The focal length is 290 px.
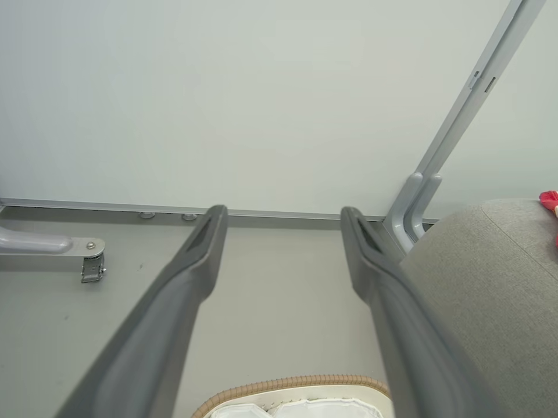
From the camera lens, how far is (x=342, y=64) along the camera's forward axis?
0.564 metres

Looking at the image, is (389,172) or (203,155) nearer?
(203,155)

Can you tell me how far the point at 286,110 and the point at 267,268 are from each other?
38.8cm

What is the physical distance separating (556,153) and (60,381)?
1353 mm

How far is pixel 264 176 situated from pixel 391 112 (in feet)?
1.079

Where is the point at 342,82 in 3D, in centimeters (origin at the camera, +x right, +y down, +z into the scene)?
(13.2, -26.3, 58.7)

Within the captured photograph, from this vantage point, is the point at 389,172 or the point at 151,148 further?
the point at 389,172

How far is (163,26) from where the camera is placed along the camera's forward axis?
46.9cm

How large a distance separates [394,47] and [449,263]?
1.417 feet

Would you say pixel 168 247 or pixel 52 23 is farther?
pixel 168 247

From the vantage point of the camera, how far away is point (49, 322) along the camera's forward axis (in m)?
0.503

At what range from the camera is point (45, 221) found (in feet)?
2.247

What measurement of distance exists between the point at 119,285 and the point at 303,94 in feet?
1.873

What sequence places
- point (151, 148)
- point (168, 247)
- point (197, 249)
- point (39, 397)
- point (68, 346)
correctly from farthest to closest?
point (168, 247) → point (151, 148) → point (68, 346) → point (39, 397) → point (197, 249)

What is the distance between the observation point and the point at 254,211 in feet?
2.472

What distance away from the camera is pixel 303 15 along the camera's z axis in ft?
1.638

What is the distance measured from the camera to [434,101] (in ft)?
2.135

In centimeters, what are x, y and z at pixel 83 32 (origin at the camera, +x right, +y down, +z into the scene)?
(-32.3, -29.3, 45.1)

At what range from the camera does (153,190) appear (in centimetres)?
65.7

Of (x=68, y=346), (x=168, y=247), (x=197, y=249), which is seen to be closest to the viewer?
(x=197, y=249)

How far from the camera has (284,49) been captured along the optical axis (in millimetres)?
528

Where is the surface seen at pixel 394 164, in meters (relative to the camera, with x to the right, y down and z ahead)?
(0.304, -0.120, 0.742)

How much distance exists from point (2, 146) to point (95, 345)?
436 mm
